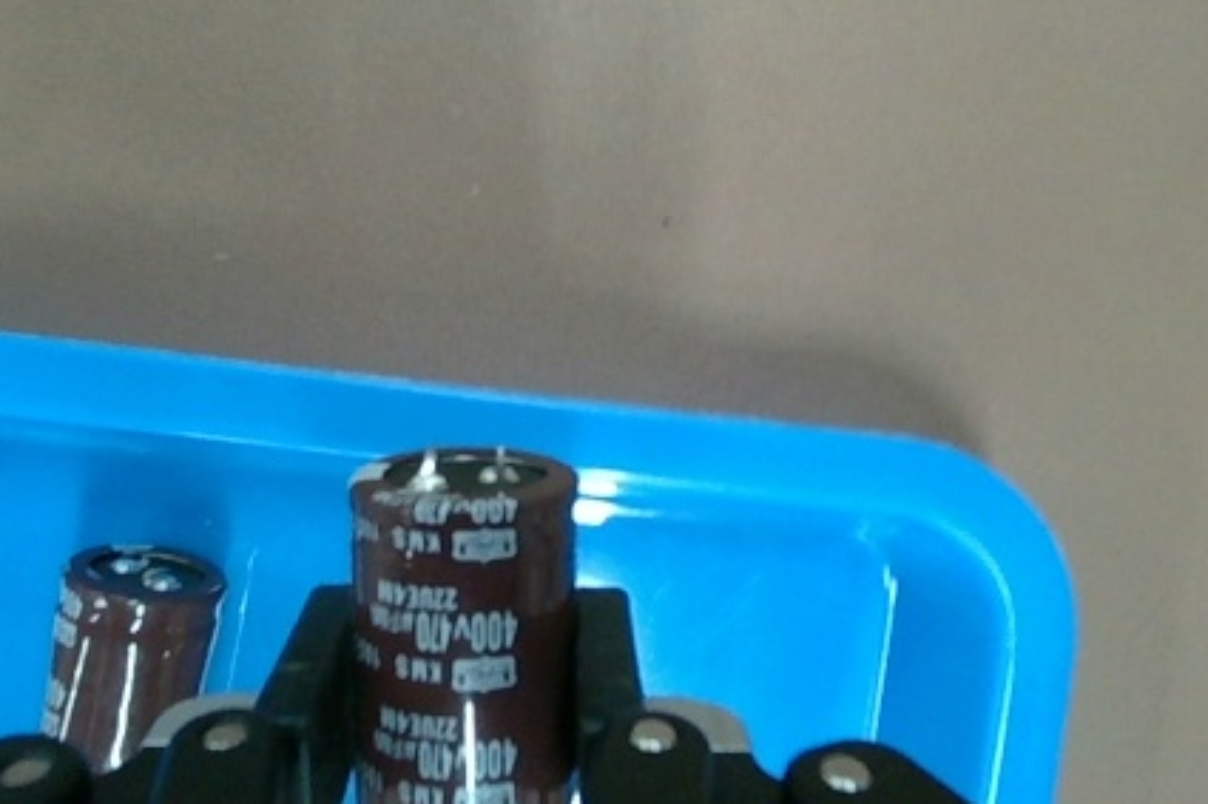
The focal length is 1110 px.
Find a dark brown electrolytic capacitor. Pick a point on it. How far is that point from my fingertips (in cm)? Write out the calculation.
Where the fingertips would meet: pixel (465, 689), depth ≈ 16.4 cm
Dark brown electrolytic capacitor: pixel (464, 538), depth ≈ 13.1 cm
Ahead = object depth − fingertip depth = 13.1 − 16.4 = -3.3 cm
Right of the fingertips ≈ 0.2 cm
Down from the fingertips ≈ -3.1 cm
Distance = √(ahead² + right² + down²) = √((-3.3)² + 0.2² + (-3.1)²) = 4.5 cm
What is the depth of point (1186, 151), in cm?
23.2
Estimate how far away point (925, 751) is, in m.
0.218
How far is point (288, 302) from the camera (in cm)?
22.2
